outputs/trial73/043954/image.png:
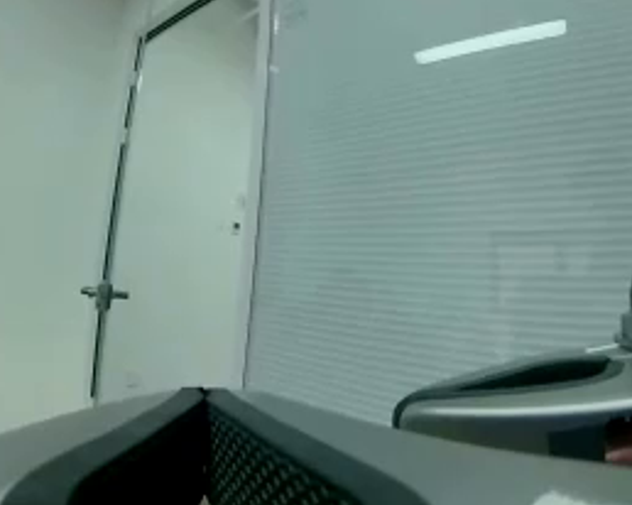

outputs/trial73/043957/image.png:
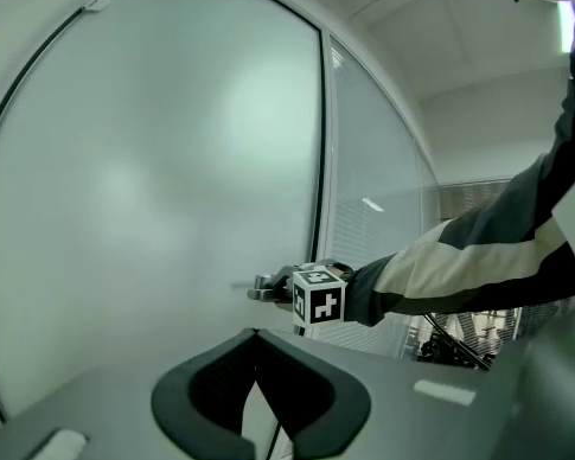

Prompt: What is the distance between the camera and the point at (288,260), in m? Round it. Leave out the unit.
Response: 0.5

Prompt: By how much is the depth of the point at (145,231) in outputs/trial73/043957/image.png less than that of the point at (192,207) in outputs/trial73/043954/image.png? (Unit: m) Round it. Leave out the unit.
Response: 1.0

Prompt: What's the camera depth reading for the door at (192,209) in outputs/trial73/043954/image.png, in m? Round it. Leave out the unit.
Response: 1.3

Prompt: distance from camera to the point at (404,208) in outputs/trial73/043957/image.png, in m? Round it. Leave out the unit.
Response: 1.0

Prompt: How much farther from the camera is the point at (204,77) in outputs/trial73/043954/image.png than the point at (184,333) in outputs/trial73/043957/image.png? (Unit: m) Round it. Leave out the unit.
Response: 1.0

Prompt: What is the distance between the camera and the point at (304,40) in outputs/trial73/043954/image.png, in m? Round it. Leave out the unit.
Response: 1.0

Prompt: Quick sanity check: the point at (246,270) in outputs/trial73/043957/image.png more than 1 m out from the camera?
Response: no

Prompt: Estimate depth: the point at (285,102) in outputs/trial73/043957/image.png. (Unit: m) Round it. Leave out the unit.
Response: 0.5

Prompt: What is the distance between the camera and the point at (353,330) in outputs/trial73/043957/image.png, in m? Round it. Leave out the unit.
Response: 0.6

